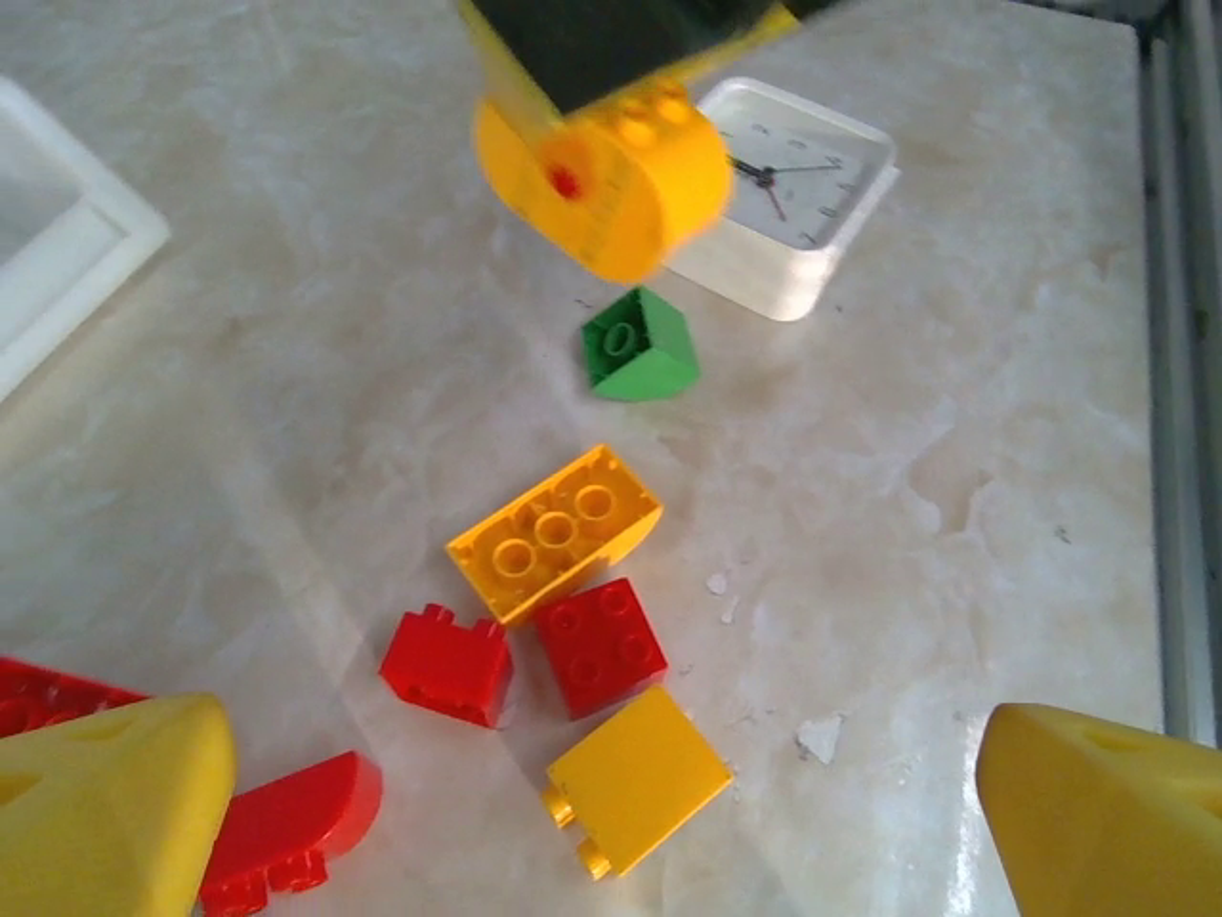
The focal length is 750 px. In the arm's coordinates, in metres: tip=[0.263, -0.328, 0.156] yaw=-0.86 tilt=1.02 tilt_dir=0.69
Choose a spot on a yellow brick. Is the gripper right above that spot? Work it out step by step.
Yellow brick: at (642, 772)
Going straight down, the gripper lands at: (585, 839)
Offset right in the picture ~ 0.014 m
Offset up in the picture ~ 0.015 m
Picture right, in the arm's axes = (cos(yaw), sin(yaw)) = (cos(-0.86), sin(-0.86)) = (0.652, -0.758)
Picture up, in the arm's axes = (-sin(yaw), cos(yaw)) = (0.758, 0.652)
Move = offset right * picture right + offset up * picture up = 0.014 * (0.652, -0.758) + 0.015 * (0.758, 0.652) = (0.020, -0.001) m
Goal = tip + move = (0.263, -0.328) + (0.020, -0.001) = (0.283, -0.329) m
Length of the move = sqrt(0.020**2 + (-0.001)**2) = 0.02002 m
Lined up (within 0.02 m)? 0.02002 >= 0.02, so no
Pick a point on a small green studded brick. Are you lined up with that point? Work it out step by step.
Small green studded brick: at (638, 342)
Going straight down, the gripper lands at: (585, 839)
Offset right in the picture ~ 0.017 m
Offset up in the picture ~ 0.166 m
Picture right, in the arm's axes = (cos(yaw), sin(yaw)) = (cos(-0.86), sin(-0.86)) = (0.652, -0.758)
Picture up, in the arm's axes = (-sin(yaw), cos(yaw)) = (0.758, 0.652)
Move = offset right * picture right + offset up * picture up = 0.017 * (0.652, -0.758) + 0.166 * (0.758, 0.652) = (0.137, 0.095) m
Goal = tip + move = (0.263, -0.328) + (0.137, 0.095) = (0.400, -0.233) m
Length of the move = sqrt(0.137**2 + 0.095**2) = 0.167 m
Lined up (within 0.02 m)? 0.167 >= 0.02, so no
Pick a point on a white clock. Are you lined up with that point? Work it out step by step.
White clock: at (816, 170)
Going straight down, the gripper lands at: (585, 839)
Offset right in the picture ~ 0.092 m
Offset up in the picture ~ 0.254 m
Picture right, in the arm's axes = (cos(yaw), sin(yaw)) = (cos(-0.86), sin(-0.86)) = (0.652, -0.758)
Picture up, in the arm's axes = (-sin(yaw), cos(yaw)) = (0.758, 0.652)
Move = offset right * picture right + offset up * picture up = 0.092 * (0.652, -0.758) + 0.254 * (0.758, 0.652) = (0.253, 0.096) m
Goal = tip + move = (0.263, -0.328) + (0.253, 0.096) = (0.516, -0.232) m
Length of the move = sqrt(0.253**2 + 0.096**2) = 0.271 m
Lined up (within 0.02 m)? 0.271 >= 0.02, so no
